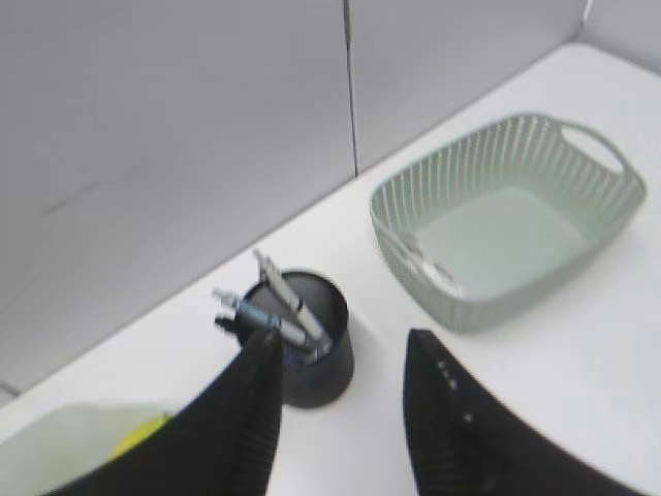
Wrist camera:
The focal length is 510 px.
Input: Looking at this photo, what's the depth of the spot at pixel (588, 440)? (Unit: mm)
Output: ~384 millimetres
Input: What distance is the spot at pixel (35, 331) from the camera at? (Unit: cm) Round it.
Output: ~42 centimetres
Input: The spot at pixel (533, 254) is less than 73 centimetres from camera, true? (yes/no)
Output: Yes
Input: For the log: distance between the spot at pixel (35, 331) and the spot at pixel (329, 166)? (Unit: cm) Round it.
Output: ~31 centimetres
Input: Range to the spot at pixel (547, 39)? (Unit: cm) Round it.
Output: ~66 centimetres
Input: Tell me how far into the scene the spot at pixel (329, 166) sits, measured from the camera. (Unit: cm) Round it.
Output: ~54 centimetres
